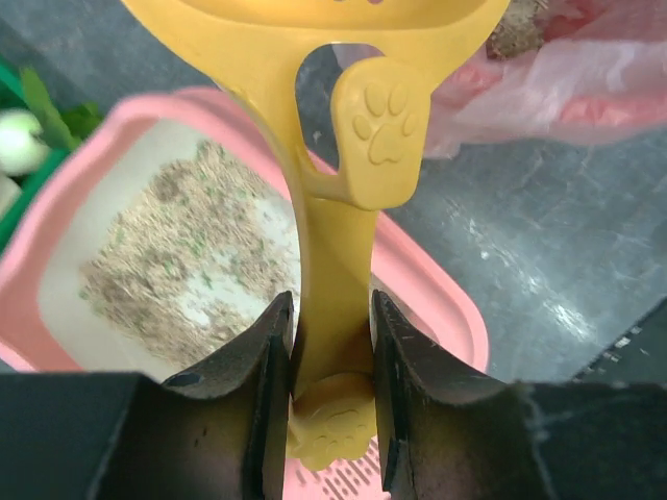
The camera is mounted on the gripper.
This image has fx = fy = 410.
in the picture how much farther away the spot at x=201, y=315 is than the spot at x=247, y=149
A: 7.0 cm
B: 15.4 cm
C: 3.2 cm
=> B
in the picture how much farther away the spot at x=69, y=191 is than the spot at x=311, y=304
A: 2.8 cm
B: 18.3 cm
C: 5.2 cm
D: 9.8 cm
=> B
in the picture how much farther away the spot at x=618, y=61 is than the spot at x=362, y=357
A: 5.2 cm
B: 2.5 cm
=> A
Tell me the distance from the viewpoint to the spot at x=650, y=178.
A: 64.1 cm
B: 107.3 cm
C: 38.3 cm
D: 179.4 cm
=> C
